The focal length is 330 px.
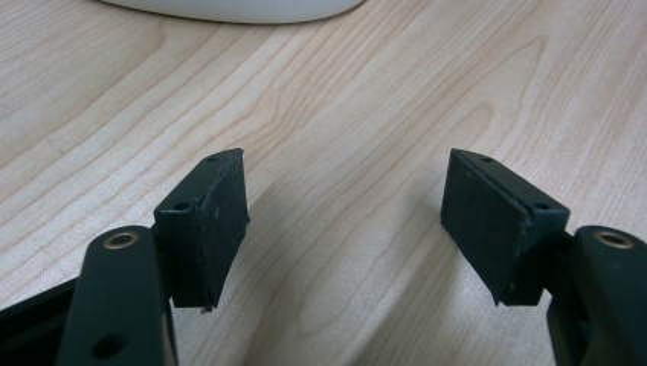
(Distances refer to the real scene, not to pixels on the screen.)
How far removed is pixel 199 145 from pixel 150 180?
0.066 ft

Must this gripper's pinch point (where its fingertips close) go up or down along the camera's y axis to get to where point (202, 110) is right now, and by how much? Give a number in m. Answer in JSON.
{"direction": "up", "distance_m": 0.023}

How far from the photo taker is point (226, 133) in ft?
0.395

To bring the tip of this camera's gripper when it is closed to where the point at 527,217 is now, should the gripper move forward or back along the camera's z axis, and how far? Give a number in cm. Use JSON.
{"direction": "back", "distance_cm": 4.3}

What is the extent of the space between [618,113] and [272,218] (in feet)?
0.446

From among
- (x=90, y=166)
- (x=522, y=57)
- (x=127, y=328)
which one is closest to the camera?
(x=127, y=328)

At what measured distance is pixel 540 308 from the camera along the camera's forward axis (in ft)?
0.311

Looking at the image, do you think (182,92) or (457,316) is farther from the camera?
(182,92)

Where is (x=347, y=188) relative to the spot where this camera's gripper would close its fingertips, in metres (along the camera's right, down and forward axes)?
(0.003, 0.006, 0.004)

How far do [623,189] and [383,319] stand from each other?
94 millimetres

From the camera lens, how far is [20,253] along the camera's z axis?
10.1 cm

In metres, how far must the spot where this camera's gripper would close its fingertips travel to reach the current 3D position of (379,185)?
0.016

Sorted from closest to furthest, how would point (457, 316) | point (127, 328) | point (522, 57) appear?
1. point (127, 328)
2. point (457, 316)
3. point (522, 57)

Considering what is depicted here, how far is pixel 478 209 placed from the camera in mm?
81

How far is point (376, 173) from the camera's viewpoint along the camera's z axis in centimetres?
11.4

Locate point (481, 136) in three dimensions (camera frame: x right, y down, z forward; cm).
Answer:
(5.8, -1.7, 12.1)

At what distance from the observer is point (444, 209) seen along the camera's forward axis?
103 mm

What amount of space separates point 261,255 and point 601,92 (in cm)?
14.5

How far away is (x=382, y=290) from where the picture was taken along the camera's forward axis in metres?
0.097

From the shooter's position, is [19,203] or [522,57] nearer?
[19,203]

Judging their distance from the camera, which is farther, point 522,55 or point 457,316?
point 522,55

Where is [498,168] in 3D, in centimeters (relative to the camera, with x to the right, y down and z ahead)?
(4.3, -0.4, 8.1)

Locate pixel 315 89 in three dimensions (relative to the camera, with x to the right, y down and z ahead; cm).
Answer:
(-0.3, -3.7, 12.9)

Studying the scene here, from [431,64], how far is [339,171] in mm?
63

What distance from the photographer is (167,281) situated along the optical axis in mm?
65

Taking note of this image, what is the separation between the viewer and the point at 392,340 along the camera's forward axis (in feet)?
0.299

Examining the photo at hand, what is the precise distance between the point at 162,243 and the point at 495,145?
4.37 inches
